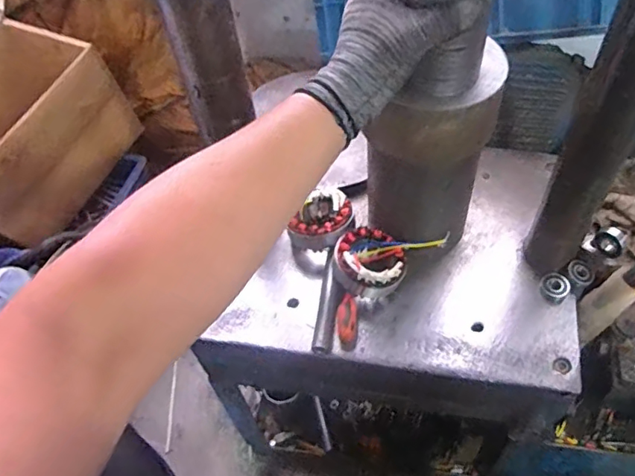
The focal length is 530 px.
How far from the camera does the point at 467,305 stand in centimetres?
63.4

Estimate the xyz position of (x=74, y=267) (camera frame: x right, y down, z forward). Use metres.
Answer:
(-0.130, 0.017, 0.312)

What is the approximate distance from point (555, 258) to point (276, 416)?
632 mm

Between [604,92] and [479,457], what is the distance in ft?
2.158

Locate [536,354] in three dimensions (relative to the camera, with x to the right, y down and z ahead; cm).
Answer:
(25.6, 13.7, 58.5)

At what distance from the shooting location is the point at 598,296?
2.176 feet

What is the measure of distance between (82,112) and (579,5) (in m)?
0.781

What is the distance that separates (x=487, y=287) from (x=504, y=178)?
0.201m

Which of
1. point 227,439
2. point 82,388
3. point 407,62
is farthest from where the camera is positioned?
point 227,439

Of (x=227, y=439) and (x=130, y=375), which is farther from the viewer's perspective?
(x=227, y=439)

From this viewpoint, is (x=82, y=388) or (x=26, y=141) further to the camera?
(x=26, y=141)

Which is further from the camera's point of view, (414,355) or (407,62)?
(414,355)

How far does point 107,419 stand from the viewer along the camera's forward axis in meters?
0.309

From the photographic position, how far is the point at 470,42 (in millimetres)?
454

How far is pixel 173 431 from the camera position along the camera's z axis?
1.032m

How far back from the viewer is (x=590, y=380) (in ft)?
2.227

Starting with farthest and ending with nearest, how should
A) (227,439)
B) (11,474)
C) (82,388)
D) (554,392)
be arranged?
(227,439) → (554,392) → (82,388) → (11,474)

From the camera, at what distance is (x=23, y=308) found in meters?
0.298

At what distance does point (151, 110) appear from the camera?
1.181 metres

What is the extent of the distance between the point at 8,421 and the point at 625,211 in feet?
2.596

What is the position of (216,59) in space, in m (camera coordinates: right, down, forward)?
(-0.092, -0.170, 0.534)

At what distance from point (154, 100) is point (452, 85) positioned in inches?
33.14

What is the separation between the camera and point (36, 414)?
0.918 feet
